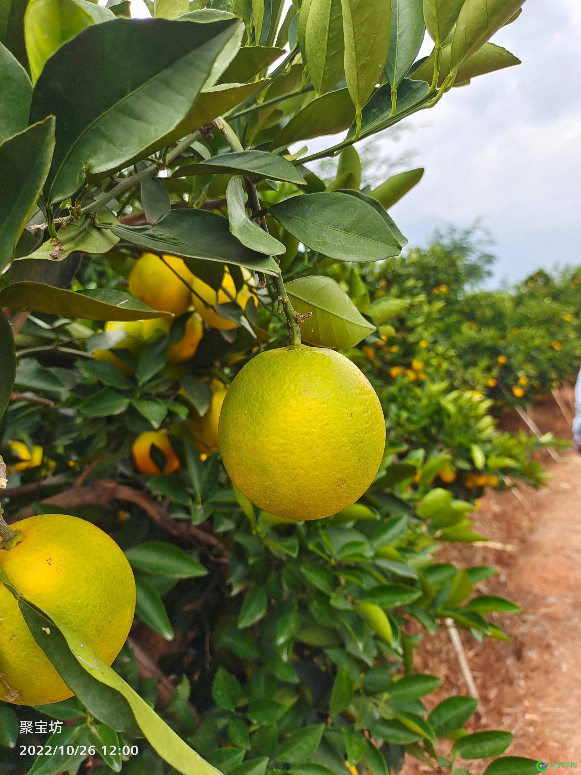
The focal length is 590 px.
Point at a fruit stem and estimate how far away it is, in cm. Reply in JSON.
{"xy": [262, 222], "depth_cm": 27.9}
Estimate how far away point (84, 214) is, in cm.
23.8
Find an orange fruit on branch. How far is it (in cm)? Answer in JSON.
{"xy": [302, 432], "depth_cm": 24.1}
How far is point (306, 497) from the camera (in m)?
0.245
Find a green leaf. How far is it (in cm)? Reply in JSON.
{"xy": [125, 99], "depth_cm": 20.7}
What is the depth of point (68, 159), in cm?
21.8
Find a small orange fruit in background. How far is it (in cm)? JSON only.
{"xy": [162, 283], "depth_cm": 41.1}
